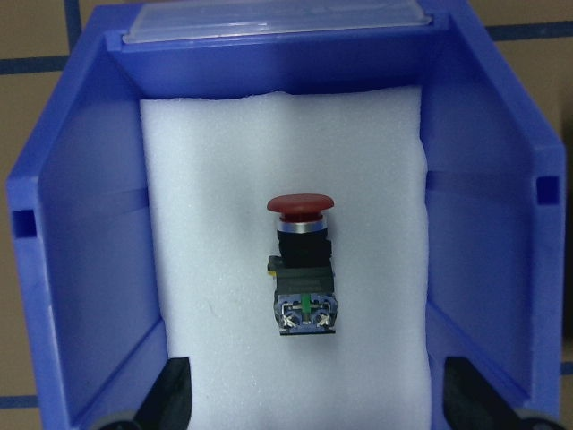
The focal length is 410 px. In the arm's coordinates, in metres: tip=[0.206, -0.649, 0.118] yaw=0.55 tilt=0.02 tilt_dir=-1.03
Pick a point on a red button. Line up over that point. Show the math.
Red button: pixel (303, 260)
Spot straight below the gripper: (310, 300)
Offset right in the picture ~ -0.003 m
Offset up in the picture ~ 0.024 m
Picture right, in the arm's axes = (cos(yaw), sin(yaw)) = (cos(0.55), sin(0.55)) = (0.853, 0.523)
Picture up, in the arm's axes = (-sin(yaw), cos(yaw)) = (-0.523, 0.853)
Move = offset right * picture right + offset up * picture up = -0.003 * (0.853, 0.523) + 0.024 * (-0.523, 0.853) = (-0.015, 0.019) m
Target = tip + move = (0.206, -0.649) + (-0.015, 0.019) = (0.191, -0.630) m
Length of the move = sqrt((-0.015)**2 + 0.019**2) = 0.024 m
Lined up before the move (within 0.02 m)? 0.024 >= 0.02, so no
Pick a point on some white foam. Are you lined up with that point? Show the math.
White foam: pixel (205, 196)
Spot straight below the gripper: (310, 300)
Offset right in the picture ~ -0.064 m
Offset up in the picture ~ 0.059 m
Picture right, in the arm's axes = (cos(yaw), sin(yaw)) = (cos(0.55), sin(0.55)) = (0.853, 0.523)
Picture up, in the arm's axes = (-sin(yaw), cos(yaw)) = (-0.523, 0.853)
Move = offset right * picture right + offset up * picture up = -0.064 * (0.853, 0.523) + 0.059 * (-0.523, 0.853) = (-0.085, 0.017) m
Target = tip + move = (0.206, -0.649) + (-0.085, 0.017) = (0.121, -0.632) m
Length of the move = sqrt((-0.085)**2 + 0.017**2) = 0.087 m
Lined up (within 0.02 m)? 0.087 >= 0.02, so no
